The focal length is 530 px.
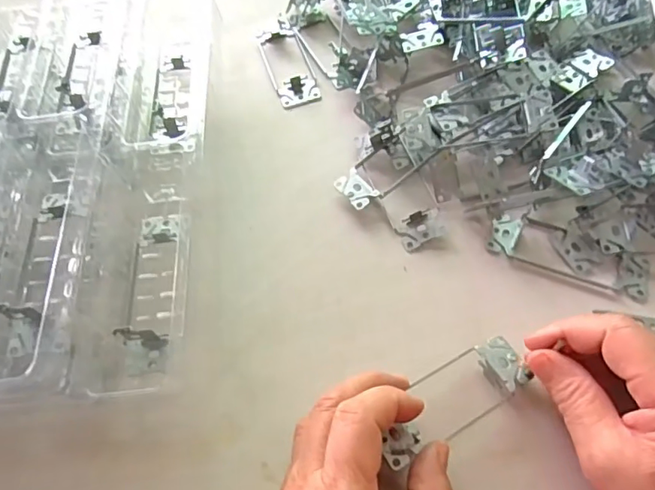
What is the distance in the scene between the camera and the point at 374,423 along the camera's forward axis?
0.828 ft

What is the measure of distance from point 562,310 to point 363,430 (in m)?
0.17

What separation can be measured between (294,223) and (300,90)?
5.30 inches

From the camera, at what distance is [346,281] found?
0.37 m

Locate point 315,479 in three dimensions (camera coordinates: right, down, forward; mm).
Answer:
(-5, 111, 248)

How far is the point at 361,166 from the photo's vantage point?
402mm

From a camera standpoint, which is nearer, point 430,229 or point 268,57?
point 430,229

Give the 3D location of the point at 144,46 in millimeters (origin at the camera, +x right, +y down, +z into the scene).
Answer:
(-147, -160, 423)

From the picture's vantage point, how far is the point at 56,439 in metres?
0.33

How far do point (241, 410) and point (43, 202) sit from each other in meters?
0.18

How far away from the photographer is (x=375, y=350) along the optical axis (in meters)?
0.34

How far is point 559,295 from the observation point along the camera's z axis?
350mm

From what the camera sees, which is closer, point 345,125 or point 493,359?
point 493,359

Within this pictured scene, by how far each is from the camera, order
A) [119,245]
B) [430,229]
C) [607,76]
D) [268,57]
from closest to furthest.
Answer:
[119,245] < [430,229] < [607,76] < [268,57]

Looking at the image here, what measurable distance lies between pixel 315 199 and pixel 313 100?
4.08 inches

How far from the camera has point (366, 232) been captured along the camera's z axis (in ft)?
1.25

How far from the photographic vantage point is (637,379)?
0.25 meters

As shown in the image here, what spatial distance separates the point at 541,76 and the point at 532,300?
173mm

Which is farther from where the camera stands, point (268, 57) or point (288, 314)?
point (268, 57)

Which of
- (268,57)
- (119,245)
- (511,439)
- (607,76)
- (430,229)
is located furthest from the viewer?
(268,57)

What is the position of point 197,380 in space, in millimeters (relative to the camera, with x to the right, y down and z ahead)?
(-82, 86, 331)

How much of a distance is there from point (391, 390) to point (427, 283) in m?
0.11

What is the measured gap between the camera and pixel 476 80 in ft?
1.34
